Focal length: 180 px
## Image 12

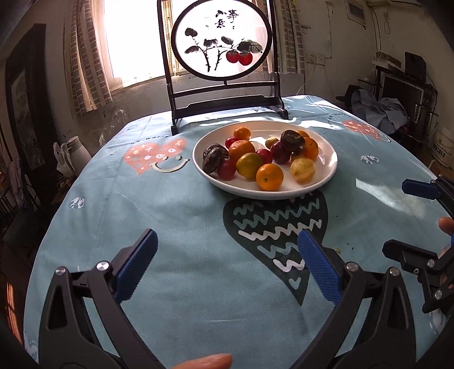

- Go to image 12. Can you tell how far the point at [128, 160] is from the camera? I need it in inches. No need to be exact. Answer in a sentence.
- The depth is 14 inches.
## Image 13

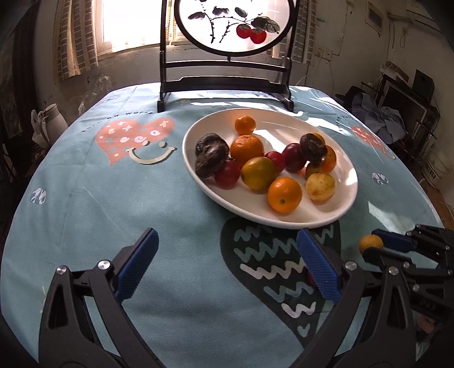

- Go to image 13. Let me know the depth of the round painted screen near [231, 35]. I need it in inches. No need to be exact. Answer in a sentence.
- It's 13 inches away.
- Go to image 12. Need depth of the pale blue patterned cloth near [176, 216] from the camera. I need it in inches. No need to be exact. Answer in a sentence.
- The pale blue patterned cloth near [176, 216] sits about 9 inches away.
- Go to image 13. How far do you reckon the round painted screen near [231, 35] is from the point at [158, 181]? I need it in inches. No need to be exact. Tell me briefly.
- Estimated: 16 inches.
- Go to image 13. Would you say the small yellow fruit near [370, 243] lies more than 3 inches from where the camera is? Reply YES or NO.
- YES
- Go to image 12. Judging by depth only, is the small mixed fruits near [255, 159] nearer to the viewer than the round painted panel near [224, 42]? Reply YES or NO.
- YES
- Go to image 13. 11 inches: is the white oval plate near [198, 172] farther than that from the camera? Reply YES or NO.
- NO
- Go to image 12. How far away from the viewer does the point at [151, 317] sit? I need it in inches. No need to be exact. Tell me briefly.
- 5 inches or so.
